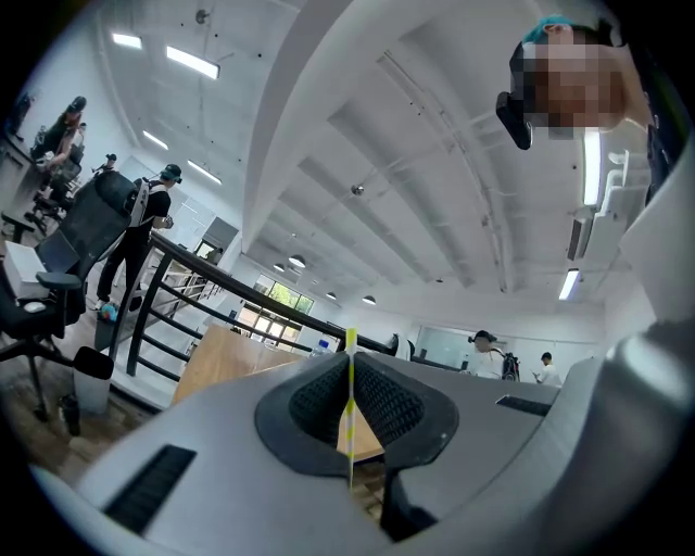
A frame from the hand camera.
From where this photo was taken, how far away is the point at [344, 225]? 4.99 metres.
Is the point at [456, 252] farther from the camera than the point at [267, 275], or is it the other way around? The point at [267, 275].
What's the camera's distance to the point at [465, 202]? 2.58 metres.
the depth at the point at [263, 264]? 7.37 metres.
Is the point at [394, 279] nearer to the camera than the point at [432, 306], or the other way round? The point at [432, 306].
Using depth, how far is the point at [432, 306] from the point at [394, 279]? 2.01 metres.
